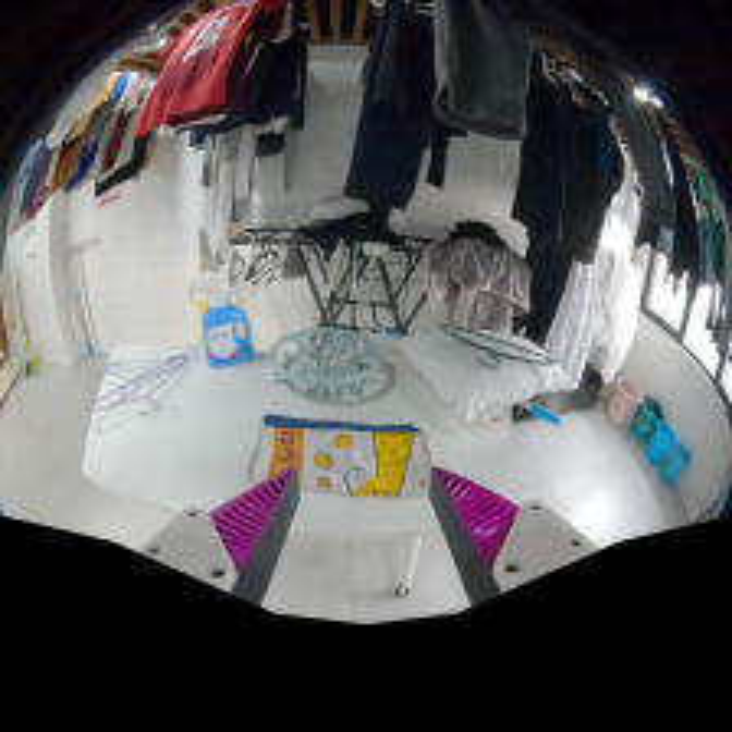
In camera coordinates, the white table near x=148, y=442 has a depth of 48.7 centimeters.
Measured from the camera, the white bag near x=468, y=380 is 65.4 centimeters away.
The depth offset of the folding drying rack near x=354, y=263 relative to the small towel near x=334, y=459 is 69.3 centimeters.
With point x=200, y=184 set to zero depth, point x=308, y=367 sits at -14.4 centimeters.
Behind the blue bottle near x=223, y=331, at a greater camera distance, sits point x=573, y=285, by 61.6 centimeters.
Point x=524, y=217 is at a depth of 116.3 centimeters.
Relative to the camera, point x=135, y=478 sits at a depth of 39.6 centimeters.
